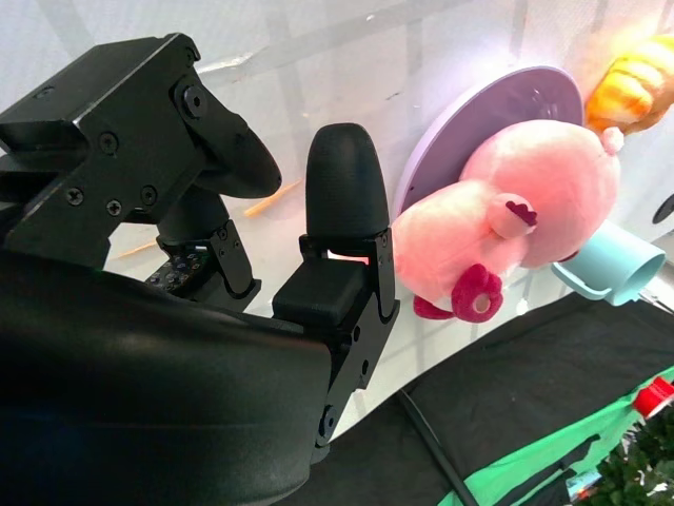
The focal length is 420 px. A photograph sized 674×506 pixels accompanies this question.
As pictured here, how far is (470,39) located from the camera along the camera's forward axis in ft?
0.92

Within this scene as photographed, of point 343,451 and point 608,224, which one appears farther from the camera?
point 343,451

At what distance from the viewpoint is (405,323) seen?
0.45 meters

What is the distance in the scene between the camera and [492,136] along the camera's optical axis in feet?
1.01

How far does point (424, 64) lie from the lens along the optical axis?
0.895 ft

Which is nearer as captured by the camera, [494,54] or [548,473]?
[494,54]

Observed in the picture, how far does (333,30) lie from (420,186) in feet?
0.44

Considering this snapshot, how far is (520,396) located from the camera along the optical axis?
2.768 ft

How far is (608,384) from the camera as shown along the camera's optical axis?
86.9cm

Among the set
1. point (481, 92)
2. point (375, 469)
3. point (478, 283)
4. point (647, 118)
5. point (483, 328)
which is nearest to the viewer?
point (478, 283)

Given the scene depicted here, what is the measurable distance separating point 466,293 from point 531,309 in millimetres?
404

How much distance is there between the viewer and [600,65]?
0.36 m

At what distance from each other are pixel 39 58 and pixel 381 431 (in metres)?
0.72

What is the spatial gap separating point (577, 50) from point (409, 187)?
0.19 meters

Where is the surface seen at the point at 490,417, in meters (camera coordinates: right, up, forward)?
(0.295, -0.317, 0.809)

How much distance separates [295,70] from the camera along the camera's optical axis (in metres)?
0.23

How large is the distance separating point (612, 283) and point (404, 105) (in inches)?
12.35

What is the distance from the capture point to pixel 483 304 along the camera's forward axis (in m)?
0.26

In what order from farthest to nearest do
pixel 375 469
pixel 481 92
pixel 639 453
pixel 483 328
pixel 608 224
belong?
1. pixel 639 453
2. pixel 375 469
3. pixel 483 328
4. pixel 608 224
5. pixel 481 92

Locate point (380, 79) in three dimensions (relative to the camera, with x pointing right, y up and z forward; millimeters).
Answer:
(26, 112, 263)

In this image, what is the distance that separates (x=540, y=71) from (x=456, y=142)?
74 mm

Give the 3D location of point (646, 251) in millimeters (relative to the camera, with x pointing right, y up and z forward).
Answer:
(317, 5, 425)

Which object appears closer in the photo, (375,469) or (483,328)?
(483,328)
